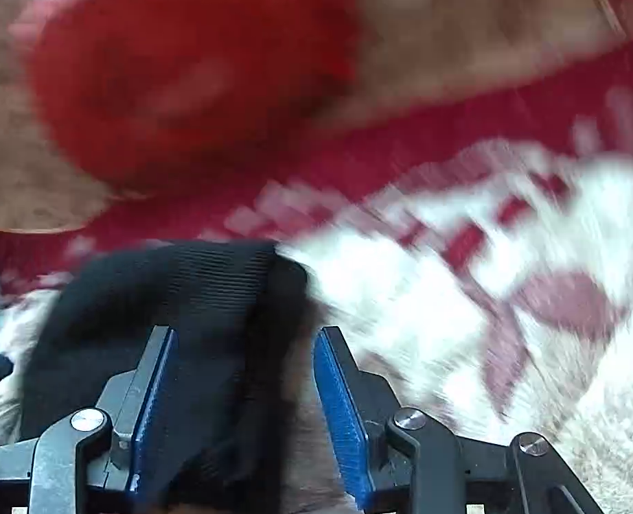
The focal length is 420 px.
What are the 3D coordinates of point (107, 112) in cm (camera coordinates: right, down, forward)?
(-21.5, -15.1, 38.8)

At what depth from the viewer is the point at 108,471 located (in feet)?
0.205

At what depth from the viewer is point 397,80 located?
384mm

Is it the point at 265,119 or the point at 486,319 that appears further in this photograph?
the point at 265,119

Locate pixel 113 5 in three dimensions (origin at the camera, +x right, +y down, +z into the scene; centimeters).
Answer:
(-18.1, -23.5, 31.2)

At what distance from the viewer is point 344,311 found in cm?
20.3

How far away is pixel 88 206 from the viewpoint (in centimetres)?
62.7

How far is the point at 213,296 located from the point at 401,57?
0.320 metres

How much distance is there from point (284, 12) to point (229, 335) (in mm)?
284

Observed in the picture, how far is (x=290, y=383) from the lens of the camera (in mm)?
180

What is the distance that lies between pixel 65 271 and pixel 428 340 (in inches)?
15.16

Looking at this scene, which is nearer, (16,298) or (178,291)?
(178,291)

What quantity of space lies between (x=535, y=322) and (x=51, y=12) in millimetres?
497

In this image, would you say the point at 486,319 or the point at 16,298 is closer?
the point at 486,319

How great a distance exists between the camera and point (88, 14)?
12.67 inches

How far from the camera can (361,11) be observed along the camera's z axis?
349 millimetres

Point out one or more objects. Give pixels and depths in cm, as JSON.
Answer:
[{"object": "pants", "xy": [193, 349], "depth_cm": 15.4}]

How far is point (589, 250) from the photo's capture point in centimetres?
15.2
